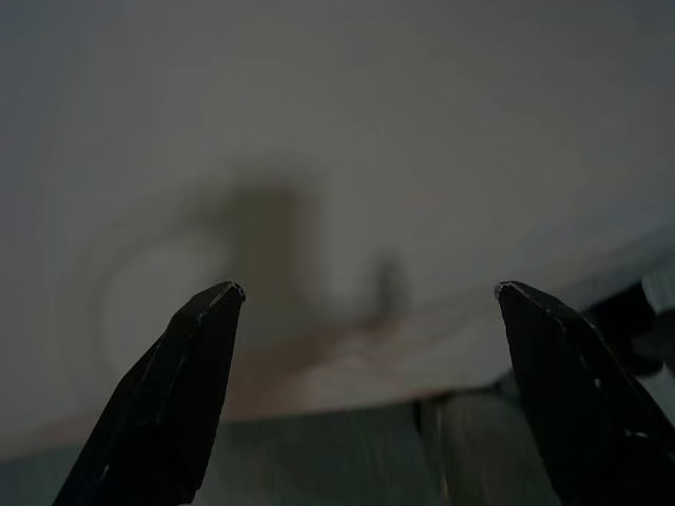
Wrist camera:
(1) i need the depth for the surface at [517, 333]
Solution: 101mm
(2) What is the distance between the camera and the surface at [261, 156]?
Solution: 254mm
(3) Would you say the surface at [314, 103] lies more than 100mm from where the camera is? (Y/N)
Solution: Y
